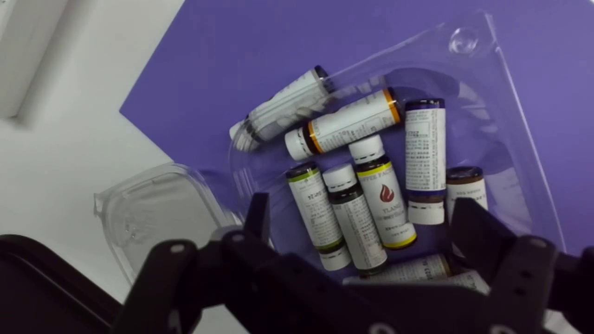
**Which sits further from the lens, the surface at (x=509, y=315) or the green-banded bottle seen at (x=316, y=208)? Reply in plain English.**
Out of the green-banded bottle seen at (x=316, y=208) and the surface at (x=509, y=315), the one further from the camera is the green-banded bottle seen at (x=316, y=208).

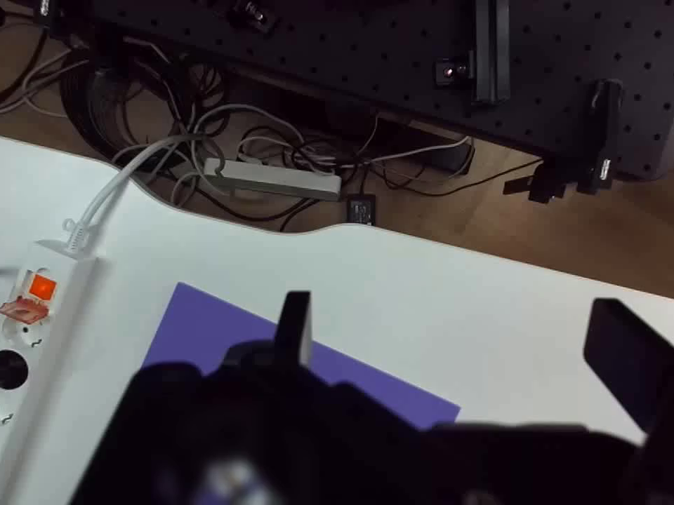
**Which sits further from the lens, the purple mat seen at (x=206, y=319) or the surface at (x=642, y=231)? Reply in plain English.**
Out of the surface at (x=642, y=231) and the purple mat seen at (x=206, y=319), the one further from the camera is the surface at (x=642, y=231).

